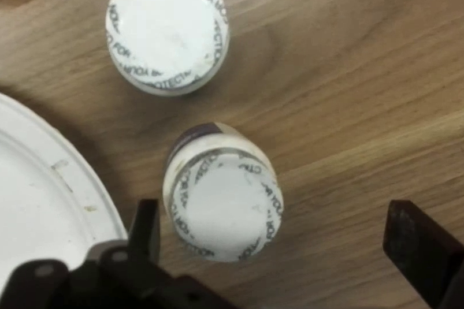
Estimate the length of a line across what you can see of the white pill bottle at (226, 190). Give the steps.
Physical size ~ 4.1 cm
Edges: (165, 211), (276, 174)
Size in pixels = sqrt((276 - 165)**2 + (211 - 174)**2) = 117 px
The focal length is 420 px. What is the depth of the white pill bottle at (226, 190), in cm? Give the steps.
Depth = focal length * physical size / size in pixels = 420 * 4.1 / 117 = 14.7 cm
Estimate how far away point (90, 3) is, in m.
0.21
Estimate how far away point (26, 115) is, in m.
0.20
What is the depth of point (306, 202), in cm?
23.5
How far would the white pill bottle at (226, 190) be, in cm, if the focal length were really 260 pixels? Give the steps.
Depth = focal length * physical size / size in pixels = 260 * 4.1 / 117 = 9.1 cm
